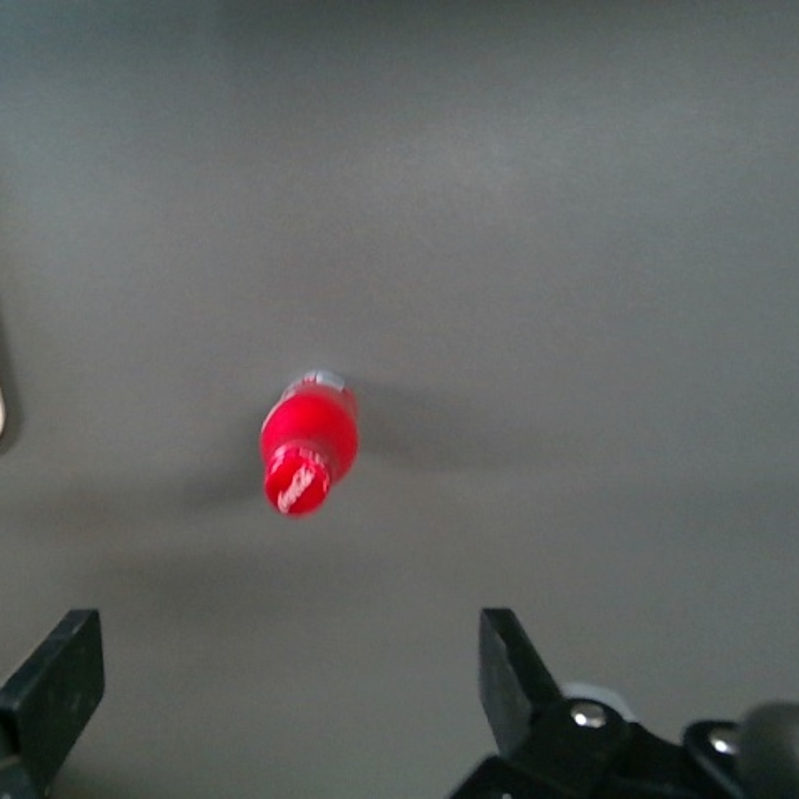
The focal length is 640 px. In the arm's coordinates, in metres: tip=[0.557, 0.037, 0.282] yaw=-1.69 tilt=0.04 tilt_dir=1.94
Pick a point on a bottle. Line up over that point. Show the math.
Bottle: at (310, 436)
Going straight down, the gripper lands at: (310, 491)
Offset right in the picture ≈ -0.001 m
Offset up in the picture ≈ 0.017 m
Picture right, in the arm's axes = (cos(yaw), sin(yaw)) = (cos(-1.69), sin(-1.69)) = (-0.119, -0.993)
Picture up, in the arm's axes = (-sin(yaw), cos(yaw)) = (0.993, -0.119)
Move = offset right * picture right + offset up * picture up = -0.001 * (-0.119, -0.993) + 0.017 * (0.993, -0.119) = (0.017, -0.001) m
Target = tip + move = (0.557, 0.037) + (0.017, -0.001) = (0.574, 0.036) m
Distance to move = sqrt(0.017^2 + (-0.001)^2) = 0.017 m
Lined up already (within 0.02 m)? 0.017 < 0.02, so yes
